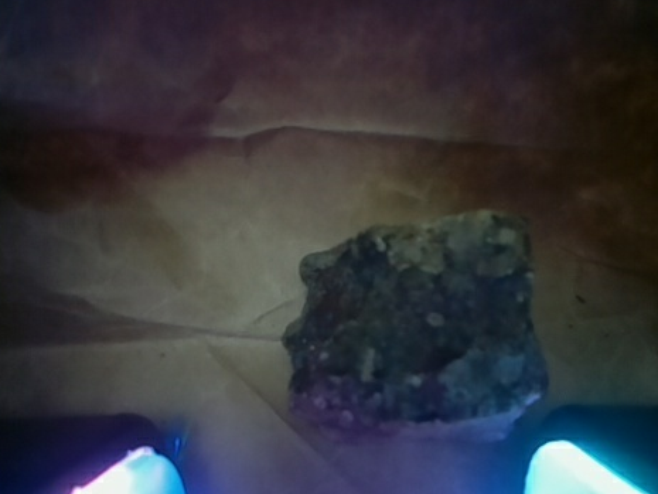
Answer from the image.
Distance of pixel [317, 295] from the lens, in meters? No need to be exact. 0.06 m
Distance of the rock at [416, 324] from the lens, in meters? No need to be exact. 0.05 m
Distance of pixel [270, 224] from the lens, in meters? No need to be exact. 0.08 m
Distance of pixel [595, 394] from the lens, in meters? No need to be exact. 0.07 m
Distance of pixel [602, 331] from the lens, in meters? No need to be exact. 0.08 m
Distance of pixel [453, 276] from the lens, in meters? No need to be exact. 0.05 m
